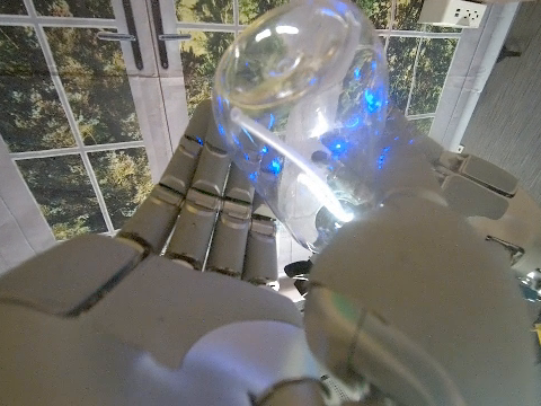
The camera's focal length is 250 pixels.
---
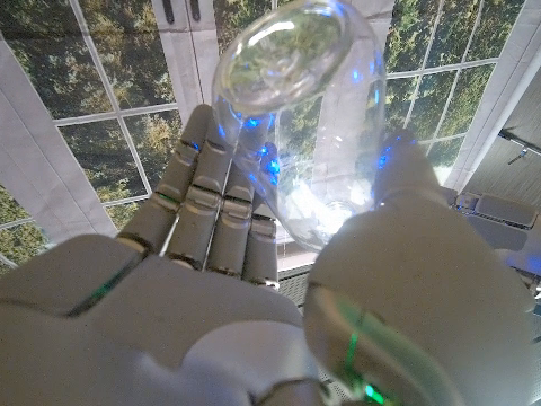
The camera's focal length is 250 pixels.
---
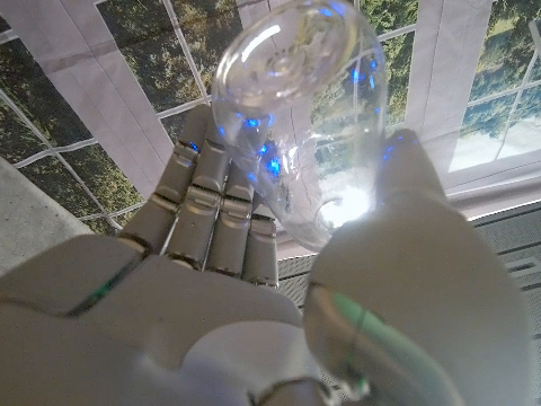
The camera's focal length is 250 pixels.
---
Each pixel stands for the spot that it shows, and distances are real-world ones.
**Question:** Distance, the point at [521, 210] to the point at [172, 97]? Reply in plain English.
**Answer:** The segment joining the point at [521, 210] and the point at [172, 97] has a length of 79 inches.

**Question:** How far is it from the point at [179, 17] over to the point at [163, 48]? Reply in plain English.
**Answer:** The actual distance between the point at [179, 17] and the point at [163, 48] is close to 2 inches.

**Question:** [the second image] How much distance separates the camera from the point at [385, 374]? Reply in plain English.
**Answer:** The point at [385, 374] sits 2 inches from the camera.

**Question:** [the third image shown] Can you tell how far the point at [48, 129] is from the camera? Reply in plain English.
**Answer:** From the lens, the point at [48, 129] is about 21 inches away.

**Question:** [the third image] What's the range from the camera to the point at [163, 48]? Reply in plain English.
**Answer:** The point at [163, 48] has a depth from the camera of 19 inches.

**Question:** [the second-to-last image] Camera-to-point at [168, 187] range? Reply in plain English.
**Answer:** The camera depth at the point at [168, 187] is 4 inches.

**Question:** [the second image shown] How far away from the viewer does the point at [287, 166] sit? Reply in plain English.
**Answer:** The point at [287, 166] is at a depth of 4 inches.

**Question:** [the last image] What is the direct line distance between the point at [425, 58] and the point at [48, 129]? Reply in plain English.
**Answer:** The point at [48, 129] lies at a distance from the point at [425, 58] of about 32 inches.

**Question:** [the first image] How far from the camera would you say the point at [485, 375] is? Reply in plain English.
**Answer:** The range from the camera to the point at [485, 375] is 2 inches.

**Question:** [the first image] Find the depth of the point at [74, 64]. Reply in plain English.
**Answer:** The depth of the point at [74, 64] is 17 inches.

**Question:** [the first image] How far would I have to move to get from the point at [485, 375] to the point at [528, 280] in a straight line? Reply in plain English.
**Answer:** The Euclidean distance from the point at [485, 375] to the point at [528, 280] measures 9 inches.

